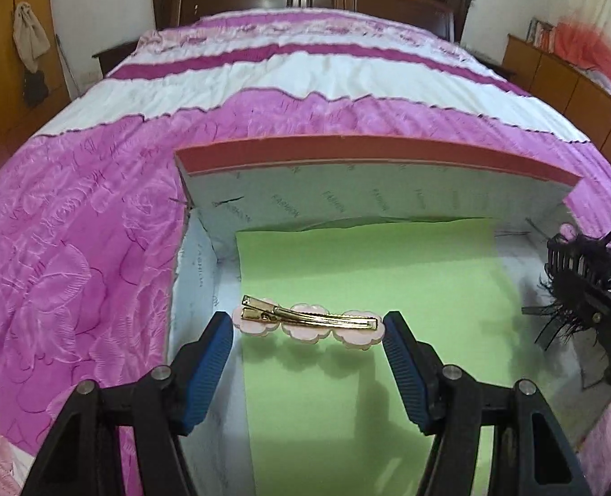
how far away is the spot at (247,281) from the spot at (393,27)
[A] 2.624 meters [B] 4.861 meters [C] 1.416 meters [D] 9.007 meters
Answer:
[C]
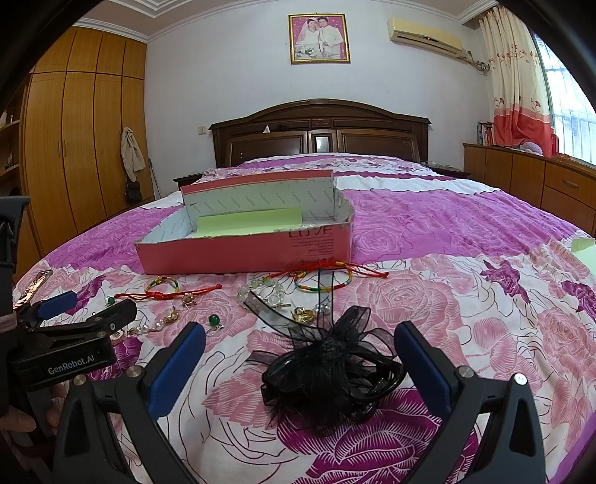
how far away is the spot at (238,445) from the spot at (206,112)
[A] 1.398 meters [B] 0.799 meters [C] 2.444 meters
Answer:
[C]
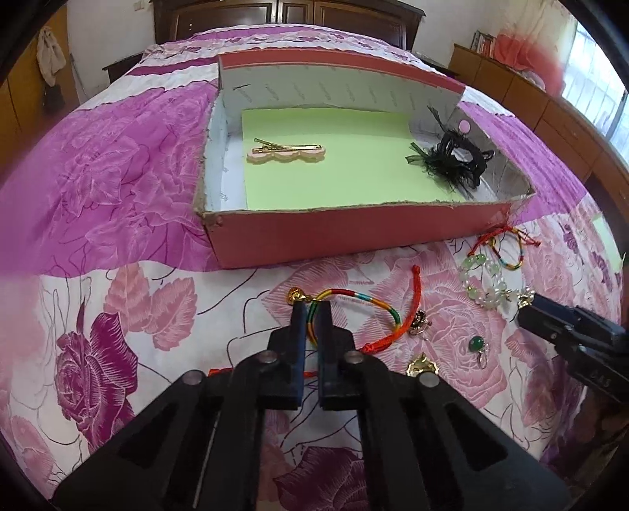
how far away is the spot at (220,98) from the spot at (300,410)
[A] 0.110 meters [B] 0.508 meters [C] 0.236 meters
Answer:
[C]
